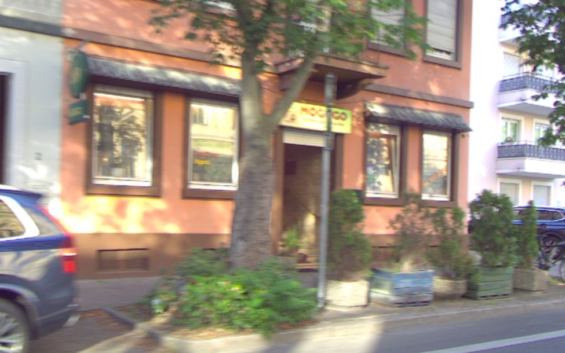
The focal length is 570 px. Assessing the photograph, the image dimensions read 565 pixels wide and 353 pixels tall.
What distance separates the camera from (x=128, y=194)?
10.2 m

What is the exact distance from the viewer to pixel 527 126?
2777 cm

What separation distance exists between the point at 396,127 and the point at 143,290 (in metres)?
8.35

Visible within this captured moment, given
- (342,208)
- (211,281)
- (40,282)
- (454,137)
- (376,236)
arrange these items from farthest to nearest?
(454,137) → (376,236) → (342,208) → (211,281) → (40,282)

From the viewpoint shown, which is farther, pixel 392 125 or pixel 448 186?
pixel 448 186

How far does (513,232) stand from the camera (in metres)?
11.9

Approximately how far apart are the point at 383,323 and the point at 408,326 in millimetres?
470

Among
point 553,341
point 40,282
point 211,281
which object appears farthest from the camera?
point 553,341

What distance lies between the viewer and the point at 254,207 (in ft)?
25.1

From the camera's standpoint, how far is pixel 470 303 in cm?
1008

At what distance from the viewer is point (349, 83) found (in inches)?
524

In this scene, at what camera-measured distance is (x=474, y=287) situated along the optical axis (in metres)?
10.6

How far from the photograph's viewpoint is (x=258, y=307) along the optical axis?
7.01 m

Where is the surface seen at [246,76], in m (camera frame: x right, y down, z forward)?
(-0.51, -1.31, 7.90)

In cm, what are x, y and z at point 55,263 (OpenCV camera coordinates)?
(-219, 80, 524)

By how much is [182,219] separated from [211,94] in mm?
2423

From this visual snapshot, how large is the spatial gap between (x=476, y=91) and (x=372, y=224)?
1326 cm

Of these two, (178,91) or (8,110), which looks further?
(178,91)

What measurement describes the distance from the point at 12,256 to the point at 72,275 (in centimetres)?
67

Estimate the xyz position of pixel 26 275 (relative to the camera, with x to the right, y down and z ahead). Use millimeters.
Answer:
(-2262, 837, 4735)

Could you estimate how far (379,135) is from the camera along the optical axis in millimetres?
15337

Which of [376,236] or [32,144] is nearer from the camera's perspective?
[32,144]

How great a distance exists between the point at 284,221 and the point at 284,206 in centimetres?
36
